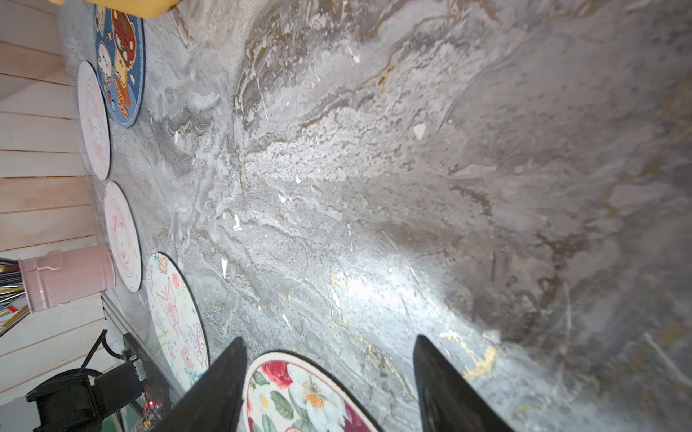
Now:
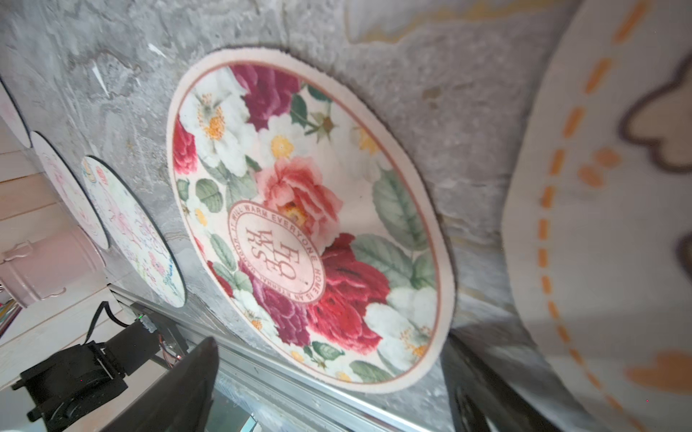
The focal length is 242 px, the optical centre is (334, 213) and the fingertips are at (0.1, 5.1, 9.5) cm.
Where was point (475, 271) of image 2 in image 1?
out of view
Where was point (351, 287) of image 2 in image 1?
out of view
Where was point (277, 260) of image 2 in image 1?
out of view
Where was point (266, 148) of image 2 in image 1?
out of view
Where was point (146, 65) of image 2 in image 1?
[273, 314]
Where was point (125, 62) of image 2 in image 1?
[256, 293]
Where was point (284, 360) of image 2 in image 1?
out of view
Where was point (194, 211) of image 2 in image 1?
[261, 394]
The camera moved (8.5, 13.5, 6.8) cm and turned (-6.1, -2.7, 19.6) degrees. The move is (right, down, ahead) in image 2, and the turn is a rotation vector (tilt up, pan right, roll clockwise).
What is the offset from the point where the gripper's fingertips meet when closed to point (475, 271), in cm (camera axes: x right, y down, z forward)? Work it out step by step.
Same point in image 1: out of view, so can't triangulate
Estimated depth ≈ 7.8 cm
Right of the camera = (x - centre x) * depth / focal length = (475 - 334) * 7.8 / 242 = 4.5 cm
Down from the camera = (y - centre y) * depth / focal length = (271 - 213) * 7.8 / 242 = 1.9 cm
Offset = (right, down, depth) - fingertips = (4.5, 1.9, 7.8) - (0.1, 5.1, 9.5) = (4.4, -3.2, -1.7) cm
Between the fingers? no
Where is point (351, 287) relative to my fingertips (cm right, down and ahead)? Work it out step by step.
Same point in image 1: out of view, so can't triangulate
Estimated depth ≈ 11.3 cm
Right of the camera ≈ 0.8 cm
Down from the camera ≈ 3.2 cm
Offset = (right, down, depth) - fingertips = (0.8, 3.2, 11.3) - (0.1, 5.1, 9.5) = (0.7, -1.9, 1.8) cm
Between the fingers? no
